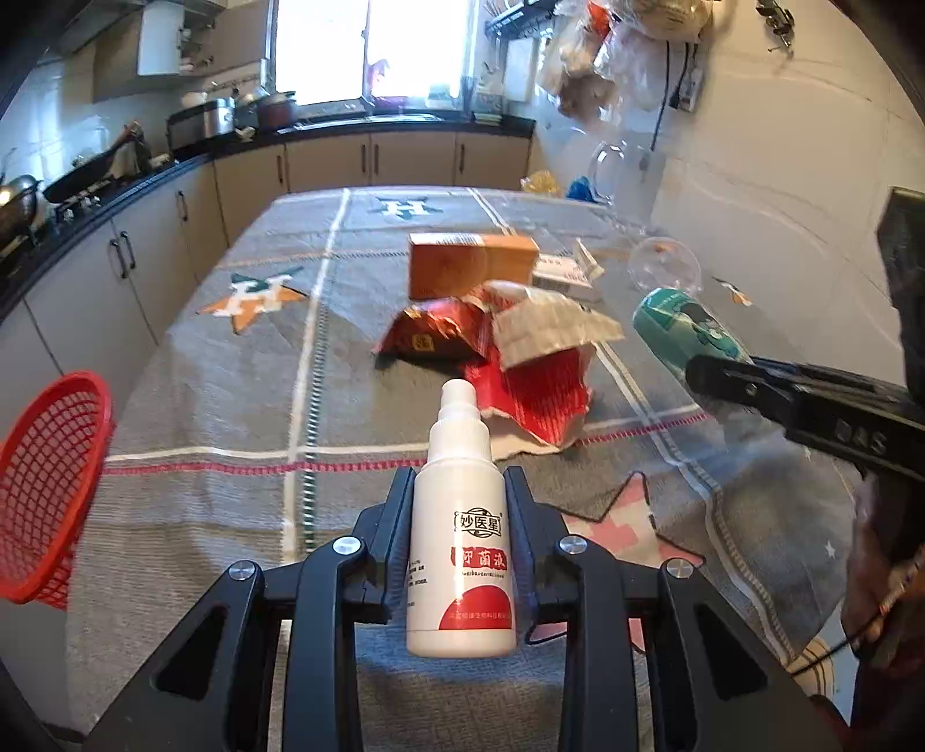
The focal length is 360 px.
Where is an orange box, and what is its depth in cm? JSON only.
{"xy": [448, 265], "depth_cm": 26.2}
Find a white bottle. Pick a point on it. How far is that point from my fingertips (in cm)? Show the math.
Where the fingertips would meet: at (459, 477), depth: about 13.1 cm
White bottle: at (461, 567), depth: about 8.1 cm
Forward = object depth - fingertip depth = 8.1 - 13.1 = -5.0 cm
Right of the fingertips: about 0.0 cm
Down from the fingertips: about 1.2 cm
Total distance = sqrt(forward^2 + right^2 + down^2) = sqrt((-5.0)^2 + 0.0^2 + 1.2^2) = 5.1 cm
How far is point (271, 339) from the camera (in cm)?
22.4
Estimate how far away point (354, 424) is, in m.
0.182
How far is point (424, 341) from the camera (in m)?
0.206
